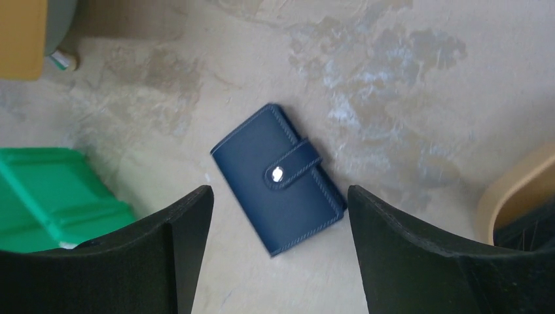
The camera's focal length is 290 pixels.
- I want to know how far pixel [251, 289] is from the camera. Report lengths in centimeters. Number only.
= 25.5
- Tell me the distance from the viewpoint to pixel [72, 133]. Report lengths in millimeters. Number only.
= 338
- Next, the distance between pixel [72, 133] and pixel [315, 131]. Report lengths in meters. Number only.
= 0.300
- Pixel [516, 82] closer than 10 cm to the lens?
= no
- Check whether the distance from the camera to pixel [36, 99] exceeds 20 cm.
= yes
